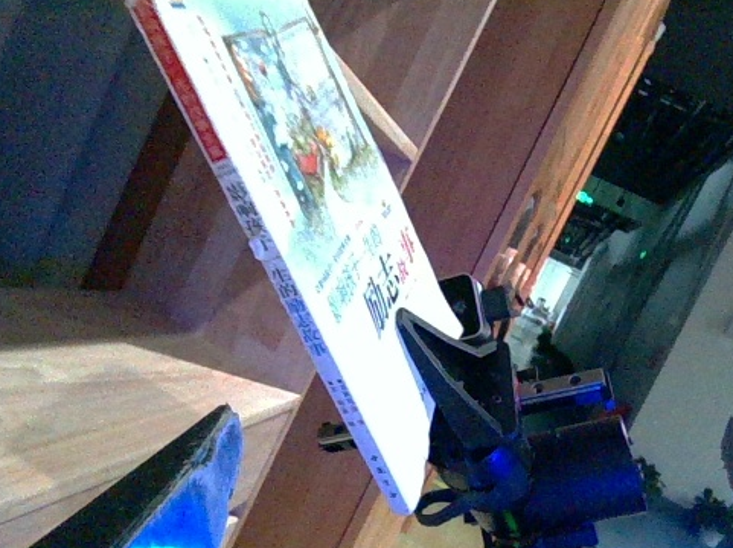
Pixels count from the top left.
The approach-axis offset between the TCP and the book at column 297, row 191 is 13cm.
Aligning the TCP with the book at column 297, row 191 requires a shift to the left.
